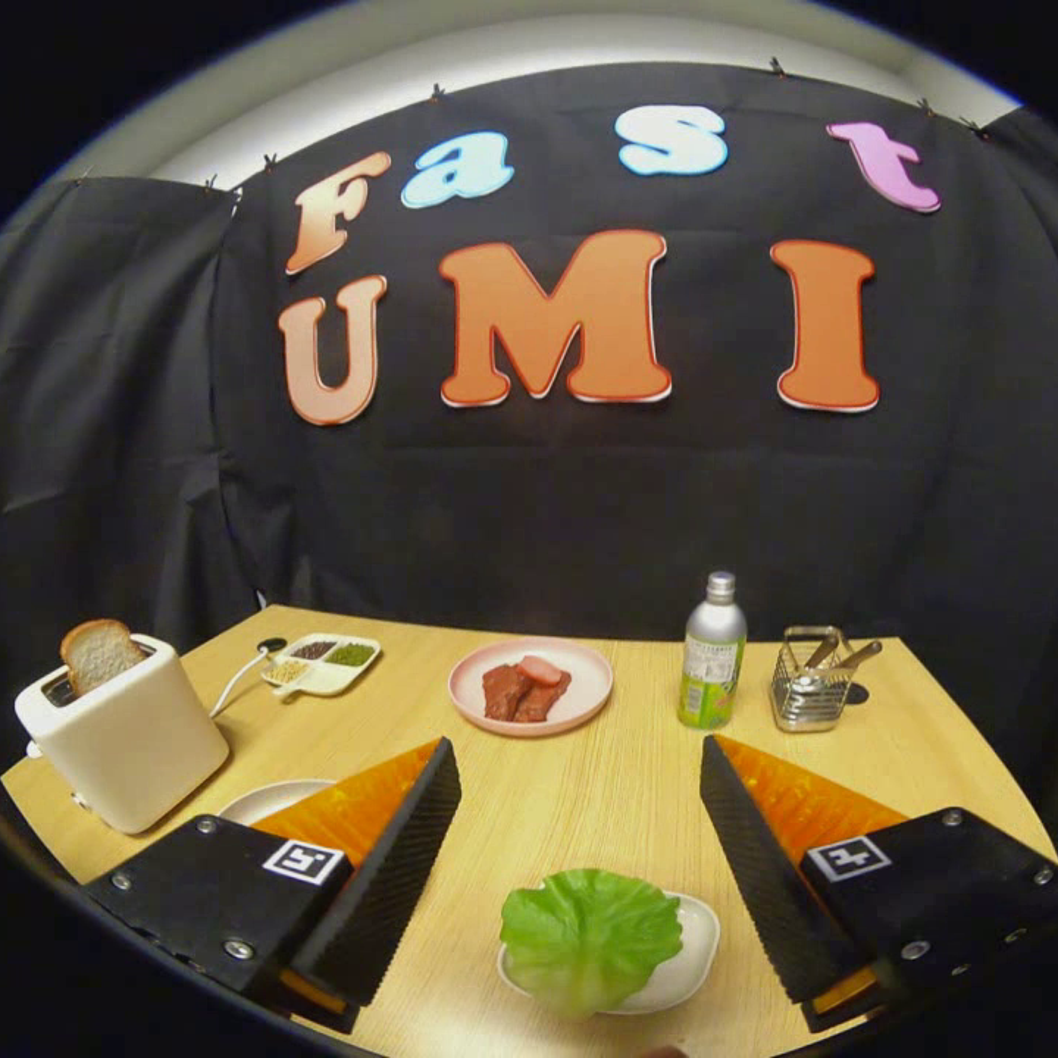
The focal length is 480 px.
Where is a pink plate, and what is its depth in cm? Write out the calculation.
Pixel: (587, 685)
Opposite edges: (450, 692), (612, 682)
Span in the image = √((612 − 450)² + (692 − 682)²) = 162 px
Physical span ≈ 20.2 cm
Distance = focal length × physical span ÷ span in the image = 480 × 20.2 ÷ 162 = 59.9 cm
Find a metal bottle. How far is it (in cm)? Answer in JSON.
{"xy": [711, 654], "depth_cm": 44.8}
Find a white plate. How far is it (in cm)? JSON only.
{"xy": [266, 801], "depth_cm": 31.4}
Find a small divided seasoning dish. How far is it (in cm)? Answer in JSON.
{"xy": [322, 661], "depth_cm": 61.3}
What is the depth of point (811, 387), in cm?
62.2
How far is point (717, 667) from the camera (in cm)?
45.1
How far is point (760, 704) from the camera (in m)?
0.514
